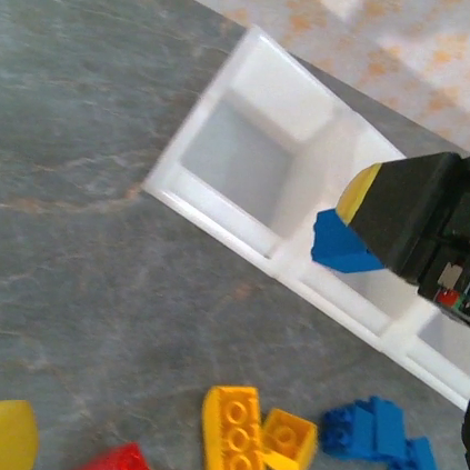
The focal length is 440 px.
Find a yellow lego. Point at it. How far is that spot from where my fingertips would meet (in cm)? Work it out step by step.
Where the fingertips would meet: pixel (246, 420), depth ≈ 9.4 cm
Yellow lego: pixel (236, 466), depth ≈ 26.7 cm
Ahead = object depth − fingertip depth = 26.7 − 9.4 = 17.3 cm
Right of the fingertips ≈ -0.4 cm
Down from the fingertips ≈ 9.3 cm
Straight-line distance = √(ahead² + right² + down²) = √(17.3² + (-0.4)² + 9.3²) = 19.6 cm
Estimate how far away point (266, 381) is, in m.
0.33
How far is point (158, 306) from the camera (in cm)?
30.2
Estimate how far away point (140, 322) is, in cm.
29.0
